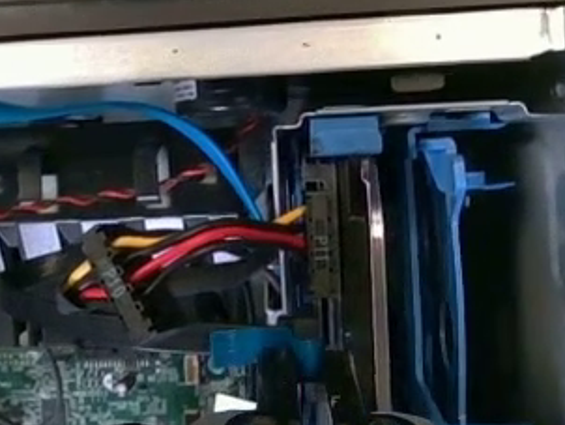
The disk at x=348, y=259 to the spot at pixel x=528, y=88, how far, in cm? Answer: 5.8 centimetres
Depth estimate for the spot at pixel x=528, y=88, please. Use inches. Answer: 6.7 inches
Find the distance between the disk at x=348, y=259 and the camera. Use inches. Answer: 7.1 inches
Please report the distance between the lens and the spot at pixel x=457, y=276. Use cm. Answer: 19.9 centimetres
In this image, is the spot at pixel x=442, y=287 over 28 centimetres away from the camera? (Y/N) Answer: N
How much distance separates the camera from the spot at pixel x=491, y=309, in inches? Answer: 8.7 inches
